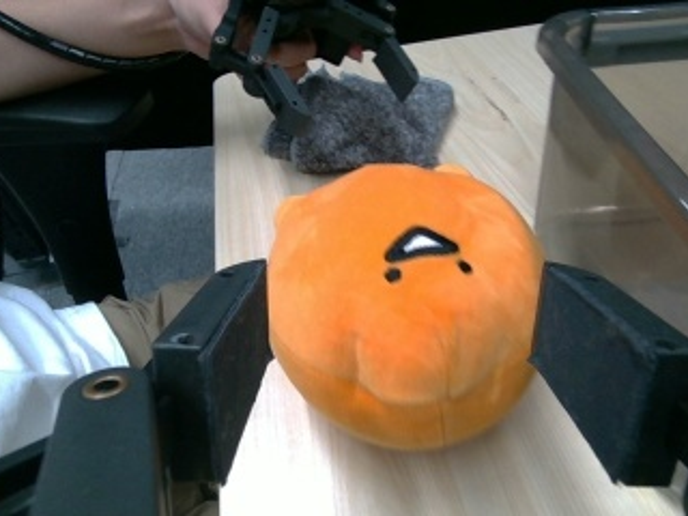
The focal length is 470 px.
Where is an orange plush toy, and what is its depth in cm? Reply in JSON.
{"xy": [405, 261], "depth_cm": 16.8}
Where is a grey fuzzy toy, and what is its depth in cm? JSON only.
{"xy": [368, 130], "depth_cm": 35.9}
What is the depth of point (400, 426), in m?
0.167
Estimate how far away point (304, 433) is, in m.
0.230
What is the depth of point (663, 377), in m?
0.066
